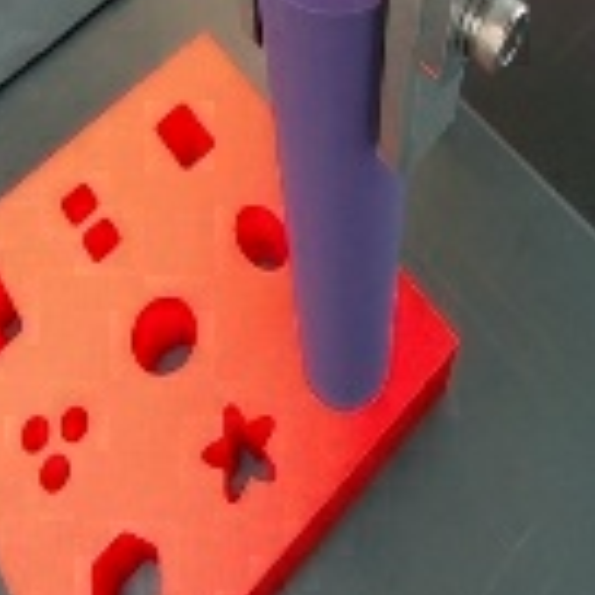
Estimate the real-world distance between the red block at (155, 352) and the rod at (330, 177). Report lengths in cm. 27.3 centimetres.
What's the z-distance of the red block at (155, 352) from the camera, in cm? 40.2 centimetres.
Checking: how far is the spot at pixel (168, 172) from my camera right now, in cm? 41.0 centimetres.
